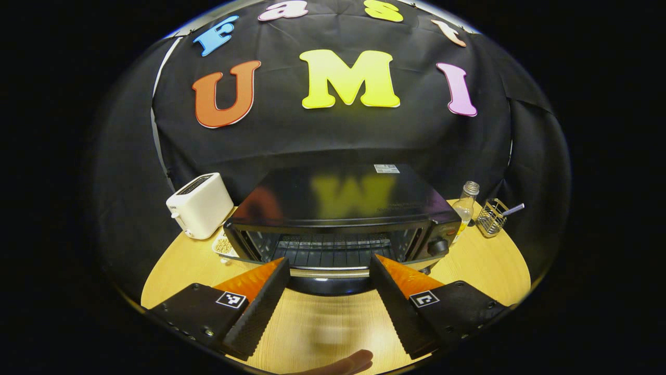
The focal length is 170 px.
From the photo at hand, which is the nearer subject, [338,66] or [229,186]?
[338,66]

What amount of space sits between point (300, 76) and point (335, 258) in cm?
60.4

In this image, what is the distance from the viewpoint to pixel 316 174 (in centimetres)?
30.7

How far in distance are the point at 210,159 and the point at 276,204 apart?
51.8cm

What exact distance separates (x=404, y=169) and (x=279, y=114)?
1.417 feet

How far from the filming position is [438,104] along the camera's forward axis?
432mm

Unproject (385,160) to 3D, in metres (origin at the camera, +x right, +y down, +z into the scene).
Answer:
(0.189, -0.117, 0.550)

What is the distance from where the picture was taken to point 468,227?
35.4cm

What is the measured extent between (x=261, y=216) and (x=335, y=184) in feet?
0.423

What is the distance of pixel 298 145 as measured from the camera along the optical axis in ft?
1.746

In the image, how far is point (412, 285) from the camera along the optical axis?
83 millimetres

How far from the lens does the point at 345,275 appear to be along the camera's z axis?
146mm

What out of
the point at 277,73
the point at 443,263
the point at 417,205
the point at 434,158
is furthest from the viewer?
the point at 434,158

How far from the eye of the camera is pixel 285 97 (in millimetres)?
457

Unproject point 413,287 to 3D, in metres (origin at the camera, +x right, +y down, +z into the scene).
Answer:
(0.053, 0.071, 0.080)

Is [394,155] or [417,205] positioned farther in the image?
[394,155]

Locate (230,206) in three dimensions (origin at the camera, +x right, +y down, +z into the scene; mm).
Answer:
(-358, 66, 511)

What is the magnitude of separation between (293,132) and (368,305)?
0.571m

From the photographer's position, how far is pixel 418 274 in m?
0.097

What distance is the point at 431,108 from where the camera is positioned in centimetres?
44.4

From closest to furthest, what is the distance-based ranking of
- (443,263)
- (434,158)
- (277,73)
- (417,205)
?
(417,205) → (443,263) → (277,73) → (434,158)

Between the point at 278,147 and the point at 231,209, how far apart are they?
301mm
